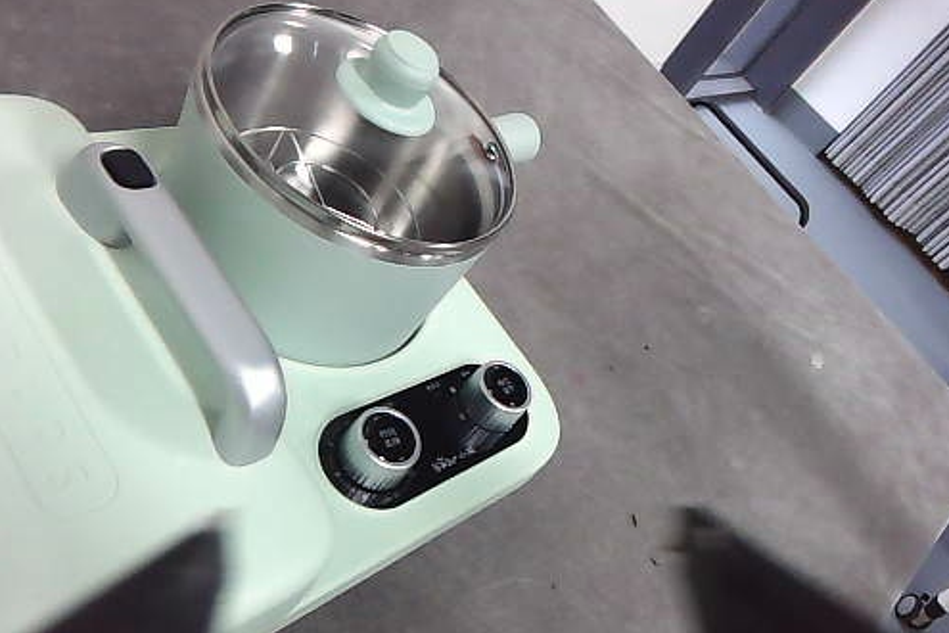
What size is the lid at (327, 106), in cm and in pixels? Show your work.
Actual size ≈ 15.5 cm
Opposite edges: (221, 28), (497, 231)
Size in the image = sqrt((497 - 221)^2 + (231 - 28)^2) = 343 px
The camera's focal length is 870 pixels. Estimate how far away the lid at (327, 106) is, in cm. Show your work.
Depth = focal length * actual size / size in the image = 870 * 15.5 / 343 = 39.3 cm
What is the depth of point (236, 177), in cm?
35.5
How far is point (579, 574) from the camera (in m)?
0.494
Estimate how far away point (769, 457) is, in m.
0.654
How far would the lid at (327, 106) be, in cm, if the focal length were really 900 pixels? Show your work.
Depth = focal length * actual size / size in the image = 900 * 15.5 / 343 = 40.7 cm
